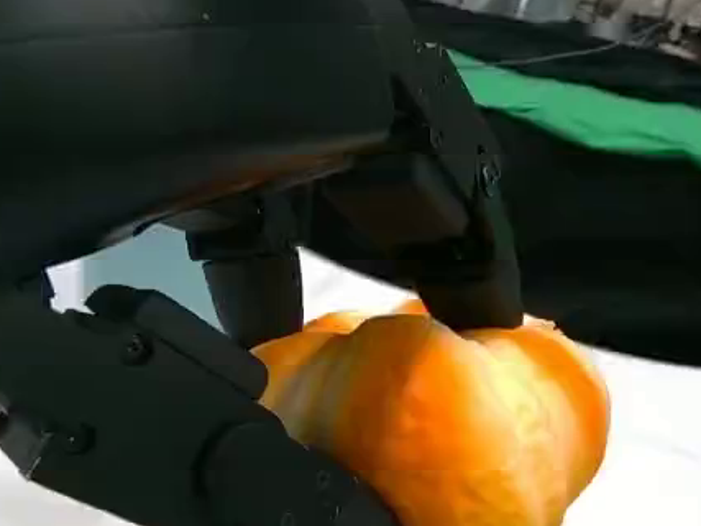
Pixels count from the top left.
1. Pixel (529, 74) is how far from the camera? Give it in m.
0.766 meters
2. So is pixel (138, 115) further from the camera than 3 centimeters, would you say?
yes
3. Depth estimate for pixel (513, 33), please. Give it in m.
0.870 meters
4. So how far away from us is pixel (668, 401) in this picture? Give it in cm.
36.6 centimeters
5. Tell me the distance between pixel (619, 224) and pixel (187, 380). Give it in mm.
568 millimeters
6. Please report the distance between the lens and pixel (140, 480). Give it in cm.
8.2 centimeters
